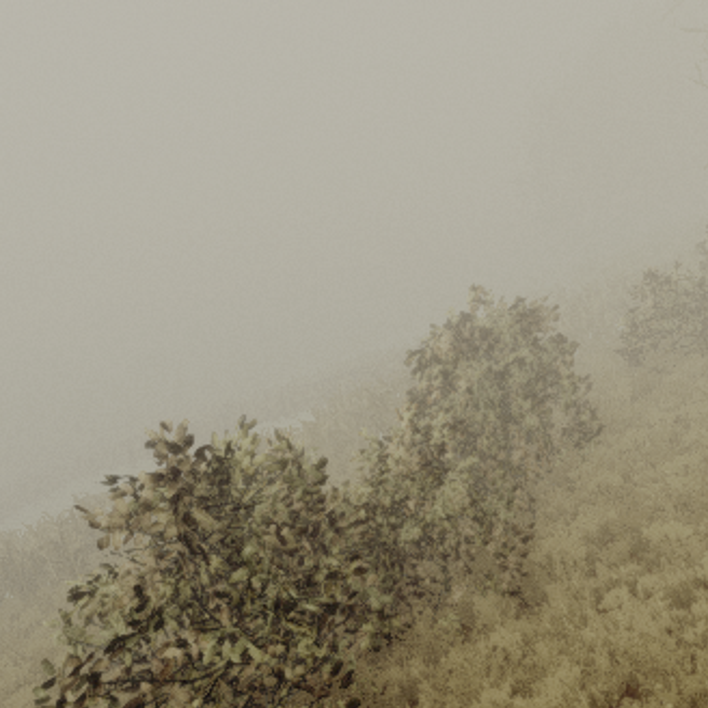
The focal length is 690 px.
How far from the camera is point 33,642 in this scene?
42.8 feet

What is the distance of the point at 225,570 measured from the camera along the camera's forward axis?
6948 mm

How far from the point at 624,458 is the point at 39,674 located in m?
10.8

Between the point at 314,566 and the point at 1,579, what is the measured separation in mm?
17663

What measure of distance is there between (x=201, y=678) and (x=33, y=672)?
27.6 feet

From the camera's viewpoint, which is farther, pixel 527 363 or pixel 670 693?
pixel 527 363

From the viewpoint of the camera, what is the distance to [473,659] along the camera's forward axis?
670 centimetres

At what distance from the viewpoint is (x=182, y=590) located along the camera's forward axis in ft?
21.6

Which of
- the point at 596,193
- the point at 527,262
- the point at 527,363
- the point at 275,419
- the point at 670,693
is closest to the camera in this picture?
the point at 670,693

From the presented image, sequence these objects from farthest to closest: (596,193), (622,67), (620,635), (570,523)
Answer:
(596,193) → (622,67) → (570,523) → (620,635)

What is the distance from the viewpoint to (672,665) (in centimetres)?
569

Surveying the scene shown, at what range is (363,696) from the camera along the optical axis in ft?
24.3

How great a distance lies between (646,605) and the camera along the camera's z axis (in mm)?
6877

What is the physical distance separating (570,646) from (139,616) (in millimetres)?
4196

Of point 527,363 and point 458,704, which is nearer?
point 458,704

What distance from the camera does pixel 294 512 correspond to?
764 centimetres

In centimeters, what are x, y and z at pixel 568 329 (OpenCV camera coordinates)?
(689, -76, 2213)

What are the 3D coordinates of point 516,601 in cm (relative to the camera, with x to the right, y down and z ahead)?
(194, 294, 811)

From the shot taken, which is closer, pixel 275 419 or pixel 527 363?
pixel 527 363
